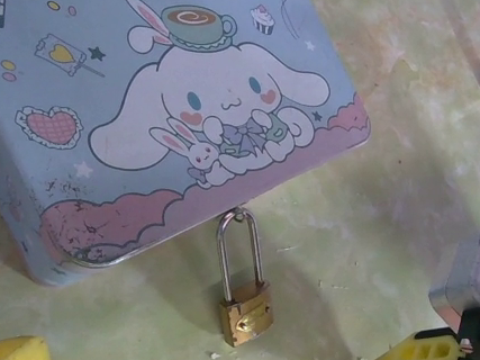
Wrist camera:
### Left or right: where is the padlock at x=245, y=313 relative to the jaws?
left

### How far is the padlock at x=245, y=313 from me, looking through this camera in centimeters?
22.9 centimeters

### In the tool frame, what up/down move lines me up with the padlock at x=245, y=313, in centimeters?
down by 9.3 centimeters

